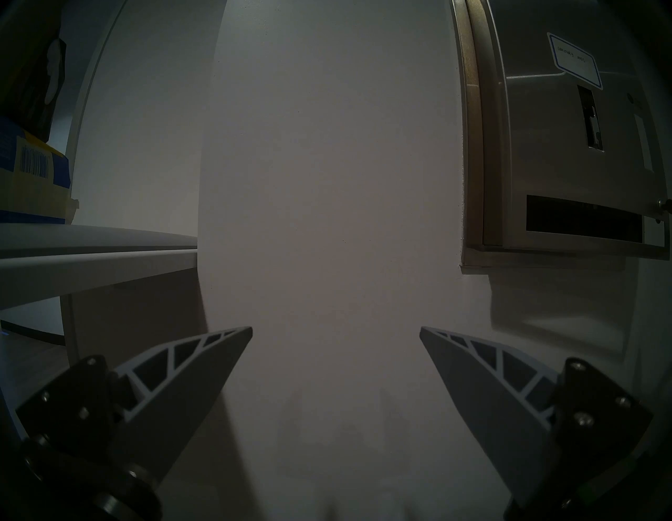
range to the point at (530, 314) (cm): 29.8
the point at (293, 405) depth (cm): 26.6
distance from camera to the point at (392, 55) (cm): 25.9
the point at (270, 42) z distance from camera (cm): 24.2
